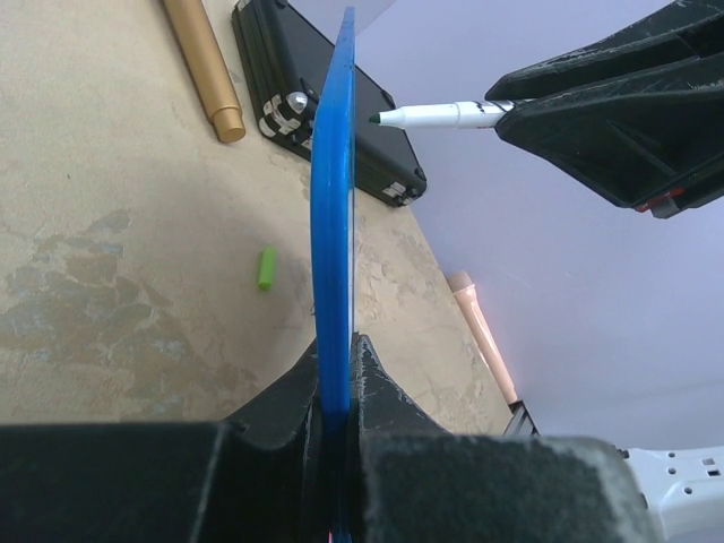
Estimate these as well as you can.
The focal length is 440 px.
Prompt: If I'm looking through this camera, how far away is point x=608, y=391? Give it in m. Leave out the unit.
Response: 0.678

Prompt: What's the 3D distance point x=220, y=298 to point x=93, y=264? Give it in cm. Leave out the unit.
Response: 8.8

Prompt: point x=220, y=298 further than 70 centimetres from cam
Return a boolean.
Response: false

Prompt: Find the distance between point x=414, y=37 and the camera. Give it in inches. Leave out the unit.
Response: 30.8

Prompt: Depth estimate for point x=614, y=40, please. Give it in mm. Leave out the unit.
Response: 162

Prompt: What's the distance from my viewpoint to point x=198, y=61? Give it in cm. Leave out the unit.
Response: 40.5

